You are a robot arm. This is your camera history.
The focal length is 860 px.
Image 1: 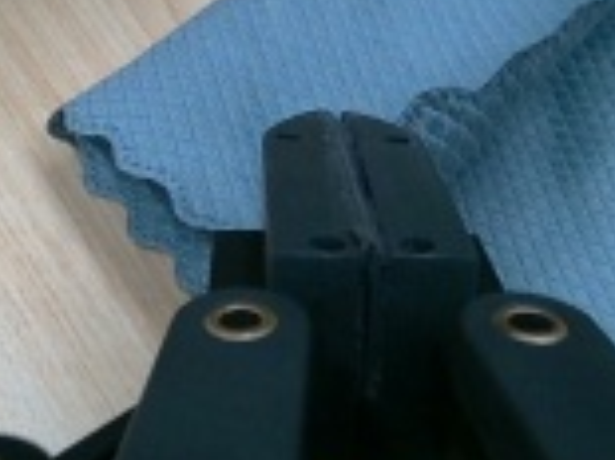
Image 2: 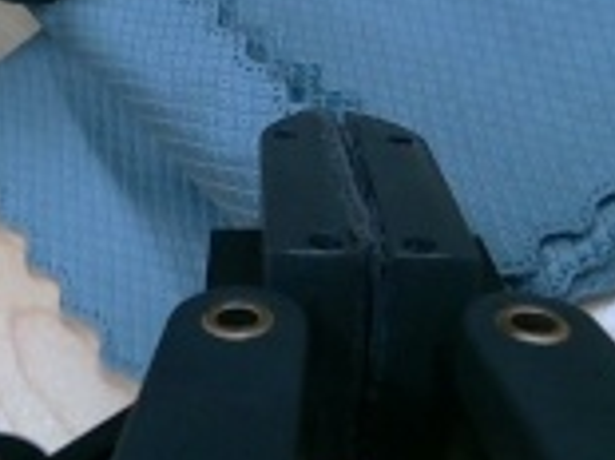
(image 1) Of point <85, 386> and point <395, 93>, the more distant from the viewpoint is point <395, 93>.
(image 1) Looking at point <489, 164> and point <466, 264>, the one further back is point <489, 164>.
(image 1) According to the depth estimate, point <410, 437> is 83 millimeters from the camera.
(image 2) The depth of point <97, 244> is 161 millimeters.
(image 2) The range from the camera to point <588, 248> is 145 millimeters.
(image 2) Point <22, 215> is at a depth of 166 millimeters.
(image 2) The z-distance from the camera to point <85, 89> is 178 millimeters.
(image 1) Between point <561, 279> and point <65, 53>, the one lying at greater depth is point <65, 53>.
